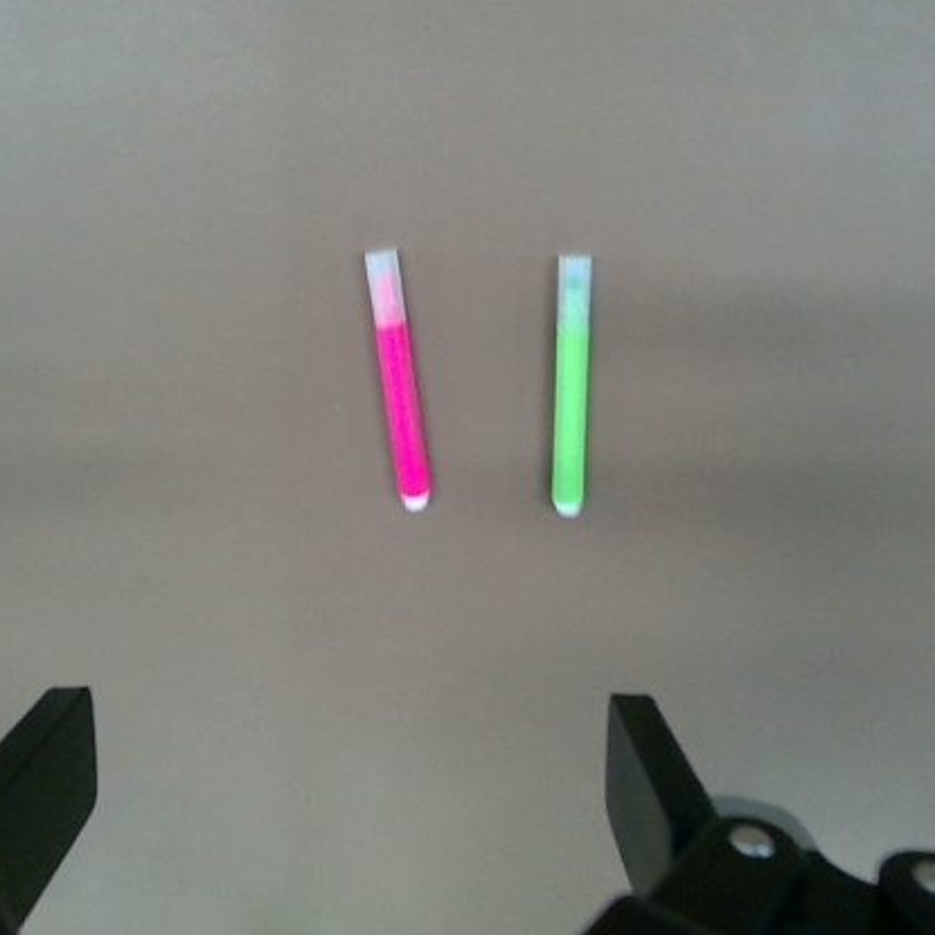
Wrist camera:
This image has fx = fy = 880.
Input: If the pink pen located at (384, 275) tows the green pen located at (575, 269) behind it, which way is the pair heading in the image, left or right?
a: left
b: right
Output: a
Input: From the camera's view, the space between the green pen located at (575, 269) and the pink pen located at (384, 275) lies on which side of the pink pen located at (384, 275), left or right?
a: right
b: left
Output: a
